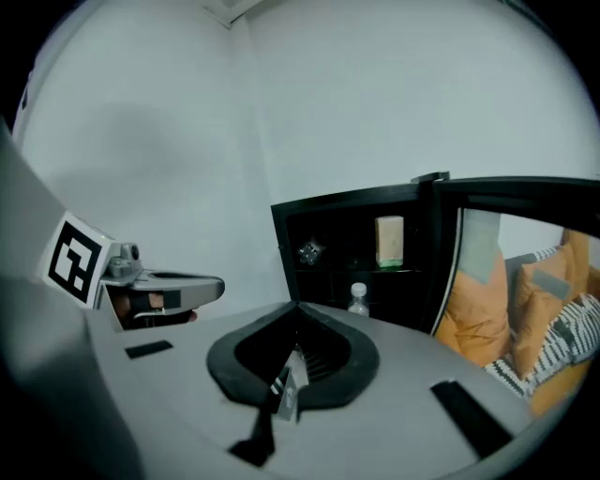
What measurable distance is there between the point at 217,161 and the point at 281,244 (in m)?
0.526

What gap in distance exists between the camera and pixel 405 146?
1.431 feet

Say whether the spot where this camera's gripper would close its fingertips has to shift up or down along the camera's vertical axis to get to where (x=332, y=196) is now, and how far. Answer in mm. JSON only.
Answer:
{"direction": "up", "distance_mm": 135}

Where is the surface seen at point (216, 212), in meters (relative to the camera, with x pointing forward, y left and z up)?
(0.551, 0.362, 0.100)

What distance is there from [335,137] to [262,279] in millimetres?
814

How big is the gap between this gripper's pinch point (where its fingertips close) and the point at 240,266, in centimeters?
62.2

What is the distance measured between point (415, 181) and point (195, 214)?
677mm

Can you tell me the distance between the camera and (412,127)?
0.396 metres

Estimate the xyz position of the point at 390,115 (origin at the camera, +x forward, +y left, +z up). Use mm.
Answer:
(416, -370, 493)

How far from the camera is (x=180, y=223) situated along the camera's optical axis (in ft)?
1.351

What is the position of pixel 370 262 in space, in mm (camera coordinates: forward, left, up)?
(321, -172, -67)

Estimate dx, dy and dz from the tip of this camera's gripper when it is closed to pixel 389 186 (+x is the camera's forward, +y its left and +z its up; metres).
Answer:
(0.131, -0.179, 0.149)

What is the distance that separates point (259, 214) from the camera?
2.356 feet

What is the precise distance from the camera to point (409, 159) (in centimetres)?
44.6

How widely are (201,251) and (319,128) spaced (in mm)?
718

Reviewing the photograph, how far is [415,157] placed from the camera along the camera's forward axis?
1.416 ft

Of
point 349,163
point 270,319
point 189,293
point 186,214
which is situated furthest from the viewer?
point 349,163

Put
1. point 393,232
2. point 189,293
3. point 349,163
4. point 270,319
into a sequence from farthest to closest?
point 349,163
point 393,232
point 189,293
point 270,319

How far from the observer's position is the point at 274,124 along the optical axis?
1.971 ft

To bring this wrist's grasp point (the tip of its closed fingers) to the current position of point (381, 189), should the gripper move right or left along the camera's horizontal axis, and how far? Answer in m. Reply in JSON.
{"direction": "right", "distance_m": 0.163}

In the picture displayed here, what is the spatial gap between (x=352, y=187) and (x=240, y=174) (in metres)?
0.566

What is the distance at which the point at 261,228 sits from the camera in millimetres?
734

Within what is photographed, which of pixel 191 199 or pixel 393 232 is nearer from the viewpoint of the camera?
pixel 393 232

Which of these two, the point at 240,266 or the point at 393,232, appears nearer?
the point at 393,232

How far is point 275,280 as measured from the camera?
2.584 feet

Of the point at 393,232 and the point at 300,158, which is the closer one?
the point at 393,232

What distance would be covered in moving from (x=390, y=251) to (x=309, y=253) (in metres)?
0.191
